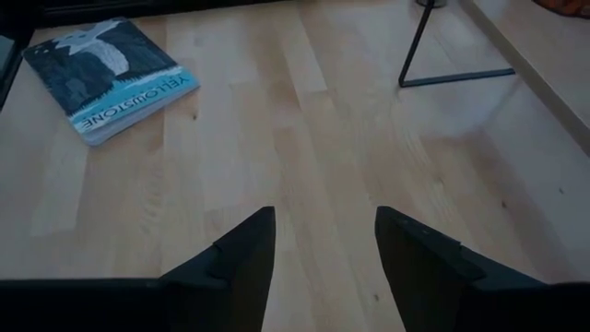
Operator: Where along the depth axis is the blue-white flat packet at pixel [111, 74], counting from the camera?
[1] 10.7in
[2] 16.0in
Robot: 2
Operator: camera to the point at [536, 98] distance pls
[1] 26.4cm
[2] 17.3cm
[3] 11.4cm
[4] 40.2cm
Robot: 4
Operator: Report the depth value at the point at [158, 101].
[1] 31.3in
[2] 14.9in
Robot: 2
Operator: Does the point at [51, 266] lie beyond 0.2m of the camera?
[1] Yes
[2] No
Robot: 1
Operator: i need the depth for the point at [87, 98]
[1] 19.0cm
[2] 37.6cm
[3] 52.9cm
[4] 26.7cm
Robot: 2
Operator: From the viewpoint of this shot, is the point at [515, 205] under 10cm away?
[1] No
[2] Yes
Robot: 1
